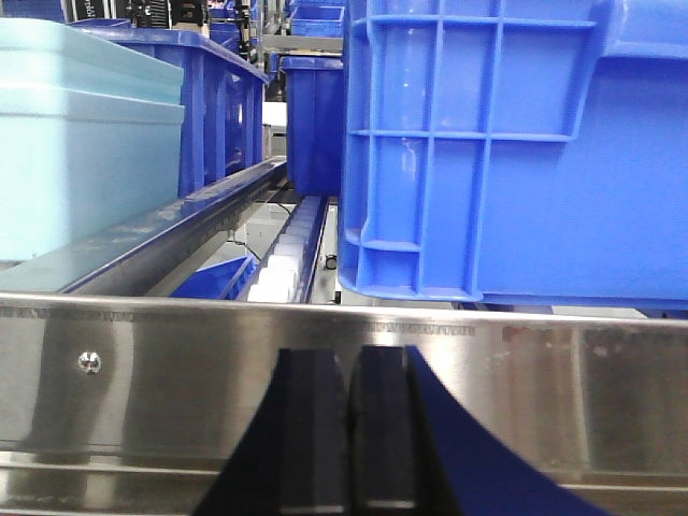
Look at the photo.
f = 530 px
<question>How far away from the viewer does the ribbed royal-blue bin at pixel (517, 149) sit?</question>
<answer>Roughly 9.8 inches</answer>
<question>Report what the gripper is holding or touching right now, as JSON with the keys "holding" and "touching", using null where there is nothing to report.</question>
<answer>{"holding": null, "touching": null}</answer>
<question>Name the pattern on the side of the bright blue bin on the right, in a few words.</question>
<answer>A grid of raised ribs</answer>
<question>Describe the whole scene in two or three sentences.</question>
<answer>Plastic bins in pale blue and brighter blues stand around a metal frame, with more blue bins further back. A row of pale rollers runs away from the camera between the bins, behind a wide metal beam that crosses the view. The dark gripper reaches in from the bottom edge.</answer>
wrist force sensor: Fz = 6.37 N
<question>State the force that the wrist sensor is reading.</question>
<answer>The wrist force sensor reads 6.37 N.</answer>
<question>What distance separates the rail at pixel (161, 376) from the ribbed royal-blue bin at pixel (517, 149)?</question>
<answer>Roughly 7.2 inches</answer>
